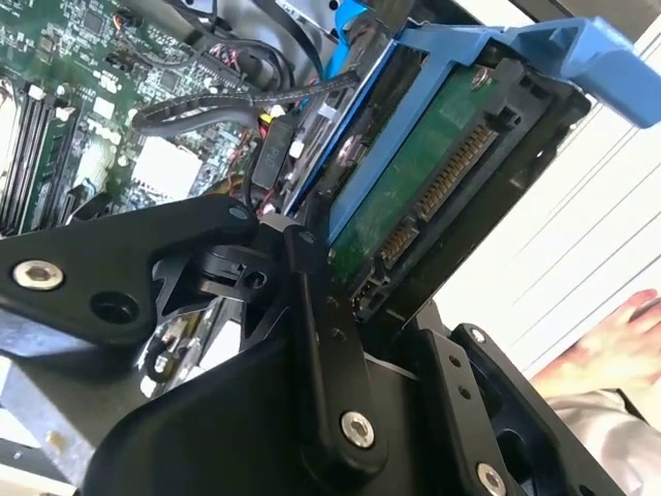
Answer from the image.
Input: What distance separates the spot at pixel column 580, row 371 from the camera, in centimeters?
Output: about 54.5 cm
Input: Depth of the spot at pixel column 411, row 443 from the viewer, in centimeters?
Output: about 7.7 cm
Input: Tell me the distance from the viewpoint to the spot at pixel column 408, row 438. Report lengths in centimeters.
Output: about 7.8 cm
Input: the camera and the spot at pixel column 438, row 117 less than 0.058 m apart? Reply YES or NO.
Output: NO
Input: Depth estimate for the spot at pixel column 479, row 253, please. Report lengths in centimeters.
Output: about 38.4 cm
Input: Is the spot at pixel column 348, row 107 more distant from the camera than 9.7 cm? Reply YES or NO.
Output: YES
